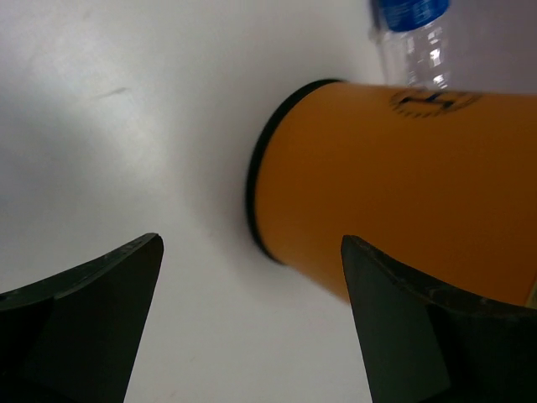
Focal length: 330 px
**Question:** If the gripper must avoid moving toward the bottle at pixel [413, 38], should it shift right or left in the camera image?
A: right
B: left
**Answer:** B

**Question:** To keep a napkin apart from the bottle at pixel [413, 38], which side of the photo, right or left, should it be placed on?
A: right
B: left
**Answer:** B

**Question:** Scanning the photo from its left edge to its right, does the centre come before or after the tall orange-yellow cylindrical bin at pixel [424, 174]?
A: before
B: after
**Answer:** A

